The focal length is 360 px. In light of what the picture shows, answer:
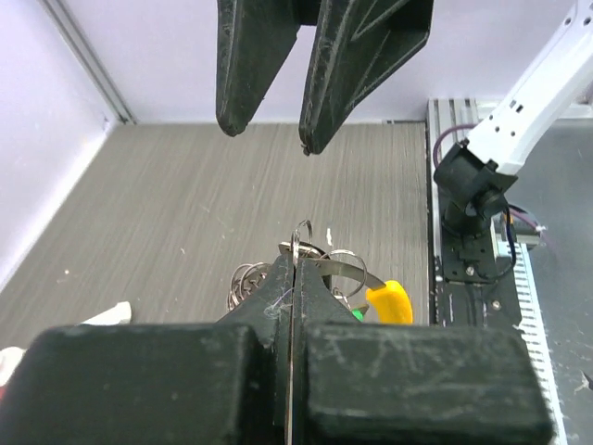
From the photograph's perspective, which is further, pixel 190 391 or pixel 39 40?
pixel 39 40

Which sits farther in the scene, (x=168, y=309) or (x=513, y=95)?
(x=168, y=309)

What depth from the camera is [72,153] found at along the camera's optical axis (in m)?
0.774

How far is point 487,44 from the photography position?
2.057 ft

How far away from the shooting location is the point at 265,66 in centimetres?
14.5

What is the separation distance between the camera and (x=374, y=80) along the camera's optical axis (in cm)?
14.3

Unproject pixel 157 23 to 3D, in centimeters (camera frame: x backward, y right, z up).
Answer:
(-69.9, -27.0, 39.0)

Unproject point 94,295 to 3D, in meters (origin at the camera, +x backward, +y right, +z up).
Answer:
(-0.583, -0.327, -0.115)

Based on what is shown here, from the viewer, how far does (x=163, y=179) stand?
0.723 m

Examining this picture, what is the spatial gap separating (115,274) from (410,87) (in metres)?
0.648

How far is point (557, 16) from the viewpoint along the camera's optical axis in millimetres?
576

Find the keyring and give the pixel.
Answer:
(295, 242)

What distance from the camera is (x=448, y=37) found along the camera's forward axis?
2.059 feet

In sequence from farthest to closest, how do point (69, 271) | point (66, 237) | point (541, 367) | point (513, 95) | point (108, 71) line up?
point (108, 71) → point (66, 237) → point (69, 271) → point (541, 367) → point (513, 95)

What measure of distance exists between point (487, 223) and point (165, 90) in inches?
28.36

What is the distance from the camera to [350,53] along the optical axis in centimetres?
12.0

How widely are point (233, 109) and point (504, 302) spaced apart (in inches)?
18.73

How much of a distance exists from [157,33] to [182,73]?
90 mm
